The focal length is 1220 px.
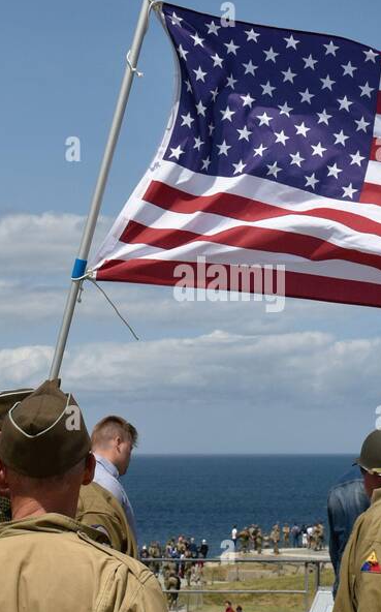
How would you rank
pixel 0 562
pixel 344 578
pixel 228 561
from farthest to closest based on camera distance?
pixel 228 561
pixel 344 578
pixel 0 562

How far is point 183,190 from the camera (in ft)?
23.7

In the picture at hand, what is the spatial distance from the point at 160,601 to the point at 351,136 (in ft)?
16.7

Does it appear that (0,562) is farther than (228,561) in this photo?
No

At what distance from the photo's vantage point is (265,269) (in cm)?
727

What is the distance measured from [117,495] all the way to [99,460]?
1.55 ft

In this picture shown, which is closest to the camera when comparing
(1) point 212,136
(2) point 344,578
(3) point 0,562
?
(3) point 0,562

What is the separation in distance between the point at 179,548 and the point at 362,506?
5948cm

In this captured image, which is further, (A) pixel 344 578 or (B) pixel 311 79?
(B) pixel 311 79

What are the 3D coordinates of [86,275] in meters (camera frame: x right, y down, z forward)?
(-0.51, -0.15, 5.96)

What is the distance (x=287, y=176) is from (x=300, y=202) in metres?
0.19

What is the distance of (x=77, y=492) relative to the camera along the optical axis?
3513 millimetres

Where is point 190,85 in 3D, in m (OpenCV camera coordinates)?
(0.00, -1.34, 7.46)

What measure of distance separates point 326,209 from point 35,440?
445 centimetres

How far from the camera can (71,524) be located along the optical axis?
333 centimetres

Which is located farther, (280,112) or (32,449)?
(280,112)

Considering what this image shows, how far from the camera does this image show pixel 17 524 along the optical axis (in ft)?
10.9

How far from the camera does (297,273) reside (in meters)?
7.35

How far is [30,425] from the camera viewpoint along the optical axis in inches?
133

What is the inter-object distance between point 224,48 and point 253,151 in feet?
2.21

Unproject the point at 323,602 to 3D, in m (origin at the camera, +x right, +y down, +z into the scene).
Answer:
(1.02, 2.25, 9.22)

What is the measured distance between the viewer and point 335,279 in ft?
24.3

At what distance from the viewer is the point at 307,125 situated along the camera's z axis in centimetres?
775
